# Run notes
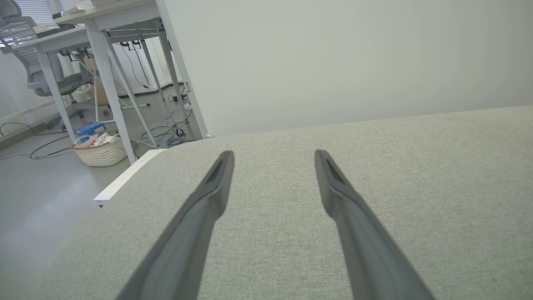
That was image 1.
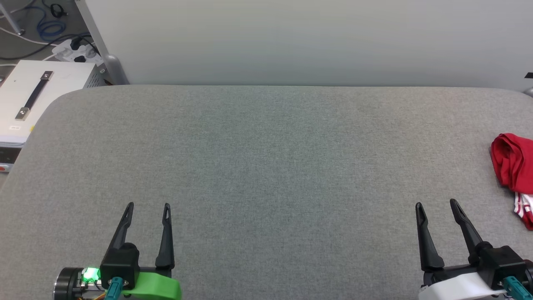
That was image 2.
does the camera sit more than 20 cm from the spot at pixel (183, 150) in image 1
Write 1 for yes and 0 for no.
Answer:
1
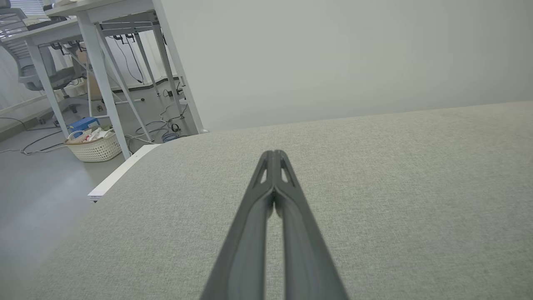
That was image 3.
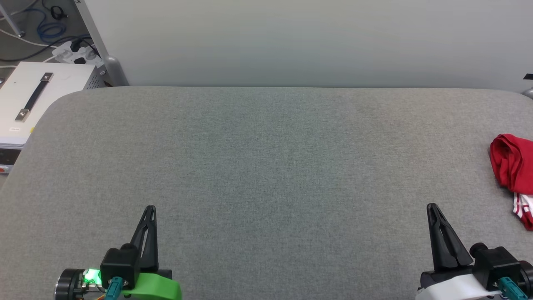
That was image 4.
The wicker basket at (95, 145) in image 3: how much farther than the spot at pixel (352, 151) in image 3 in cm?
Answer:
around 83.8 cm
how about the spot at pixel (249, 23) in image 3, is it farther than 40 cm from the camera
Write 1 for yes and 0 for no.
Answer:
1
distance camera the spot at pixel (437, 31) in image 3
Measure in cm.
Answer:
around 53.7 cm
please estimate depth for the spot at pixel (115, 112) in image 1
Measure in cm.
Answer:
around 102.2 cm
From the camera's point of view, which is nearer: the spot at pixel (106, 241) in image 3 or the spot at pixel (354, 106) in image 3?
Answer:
the spot at pixel (106, 241) in image 3
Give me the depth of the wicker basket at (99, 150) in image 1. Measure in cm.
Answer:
around 120.0 cm
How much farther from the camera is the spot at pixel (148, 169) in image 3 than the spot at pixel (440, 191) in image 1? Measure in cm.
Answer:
15.9 cm
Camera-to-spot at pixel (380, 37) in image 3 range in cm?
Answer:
around 56.8 cm
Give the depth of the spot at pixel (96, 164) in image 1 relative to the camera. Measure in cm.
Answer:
around 127.9 cm
